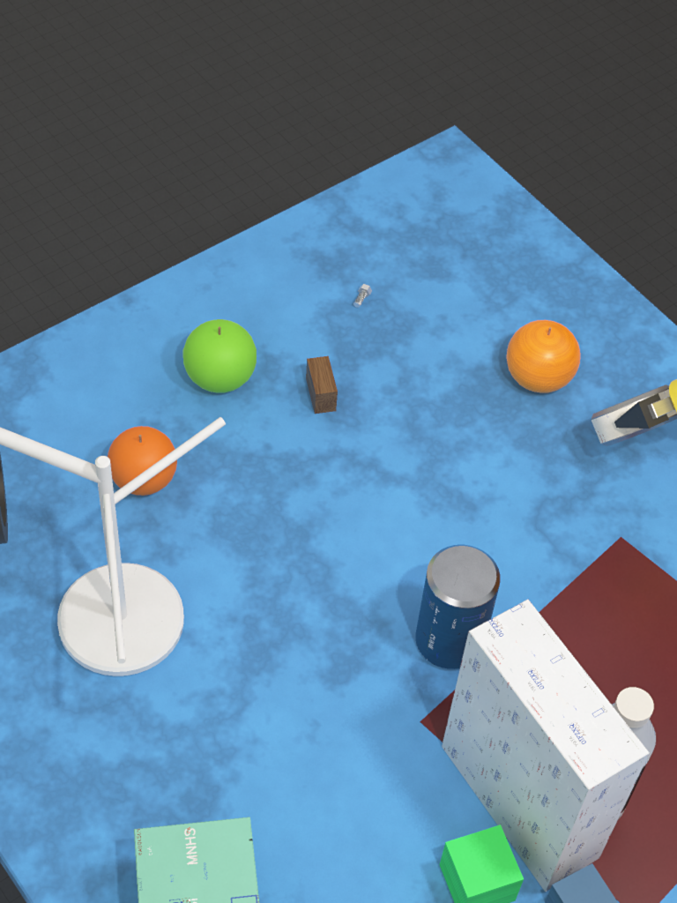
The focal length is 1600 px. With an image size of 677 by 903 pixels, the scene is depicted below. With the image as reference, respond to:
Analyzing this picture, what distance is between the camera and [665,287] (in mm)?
2765

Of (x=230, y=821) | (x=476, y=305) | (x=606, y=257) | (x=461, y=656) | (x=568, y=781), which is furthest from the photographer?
(x=606, y=257)

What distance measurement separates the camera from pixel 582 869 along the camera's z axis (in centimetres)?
135.2

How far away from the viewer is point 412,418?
1.677m

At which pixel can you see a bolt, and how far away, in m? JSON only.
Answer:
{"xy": [362, 294], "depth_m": 1.762}

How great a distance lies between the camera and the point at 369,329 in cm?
174.6

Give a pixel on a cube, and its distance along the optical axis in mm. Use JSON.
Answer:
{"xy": [481, 868], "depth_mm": 1338}

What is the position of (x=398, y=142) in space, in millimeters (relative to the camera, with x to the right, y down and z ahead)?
(110, -569, 2945)

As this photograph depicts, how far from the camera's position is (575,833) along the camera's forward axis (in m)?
1.286

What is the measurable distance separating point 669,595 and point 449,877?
14.78 inches

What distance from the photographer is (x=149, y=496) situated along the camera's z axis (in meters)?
1.603

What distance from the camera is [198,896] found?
4.207ft

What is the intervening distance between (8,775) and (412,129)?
72.24 inches

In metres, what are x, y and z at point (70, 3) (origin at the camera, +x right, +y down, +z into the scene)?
(-0.524, -0.878, 3.129)

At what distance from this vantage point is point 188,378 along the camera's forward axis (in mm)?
1693

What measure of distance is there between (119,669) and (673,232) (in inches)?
66.65

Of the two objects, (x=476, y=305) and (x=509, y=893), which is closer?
(x=509, y=893)

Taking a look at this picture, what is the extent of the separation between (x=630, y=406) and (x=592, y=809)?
44.3cm

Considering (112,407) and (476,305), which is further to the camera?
(476,305)
